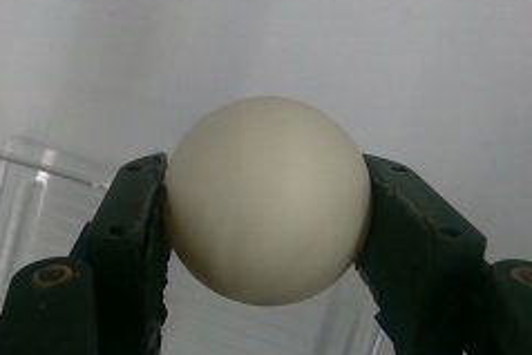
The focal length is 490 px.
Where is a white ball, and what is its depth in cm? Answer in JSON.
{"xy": [267, 170], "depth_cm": 7.5}
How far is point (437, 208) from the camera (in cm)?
7.0
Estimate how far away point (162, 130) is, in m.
0.30
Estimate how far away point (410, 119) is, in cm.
26.9
